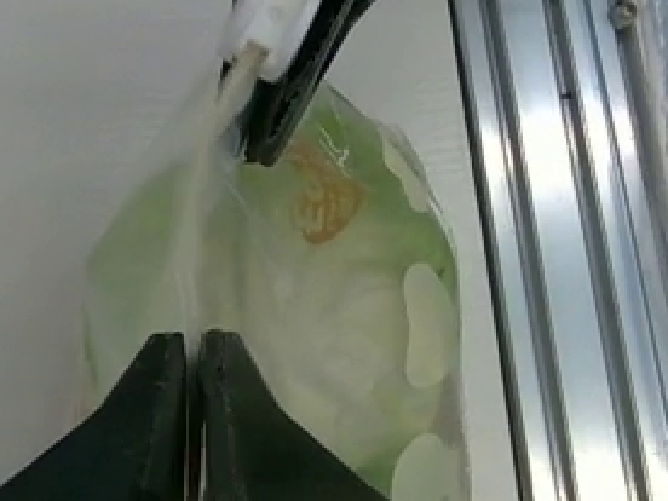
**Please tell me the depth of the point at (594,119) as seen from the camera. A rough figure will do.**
456 millimetres.

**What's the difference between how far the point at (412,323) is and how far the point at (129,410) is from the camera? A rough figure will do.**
111 millimetres.

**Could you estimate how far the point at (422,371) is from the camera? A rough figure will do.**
219 millimetres.

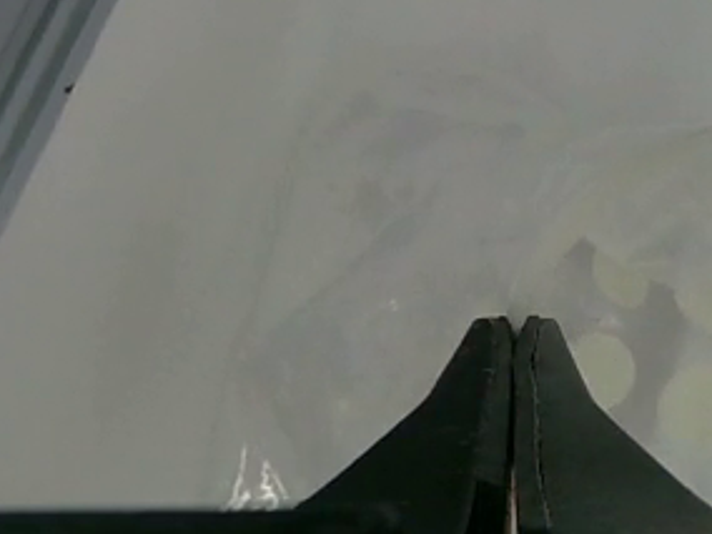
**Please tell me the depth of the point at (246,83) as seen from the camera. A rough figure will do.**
463 millimetres.

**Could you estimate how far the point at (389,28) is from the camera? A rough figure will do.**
451 millimetres.

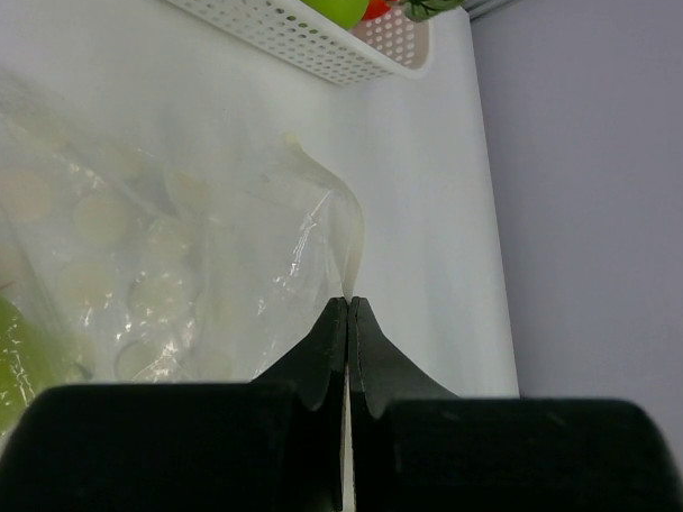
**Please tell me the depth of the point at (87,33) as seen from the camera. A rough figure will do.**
269 millimetres.

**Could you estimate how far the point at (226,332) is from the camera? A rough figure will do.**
311 millimetres.

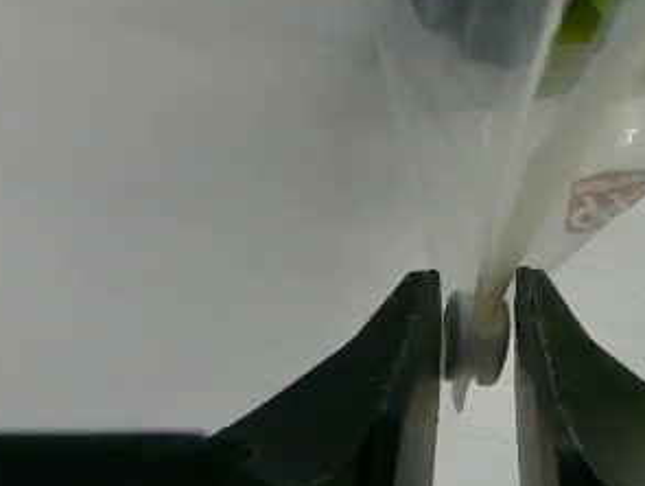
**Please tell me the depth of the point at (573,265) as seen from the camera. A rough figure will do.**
350 millimetres.

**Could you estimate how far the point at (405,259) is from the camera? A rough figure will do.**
347 millimetres.

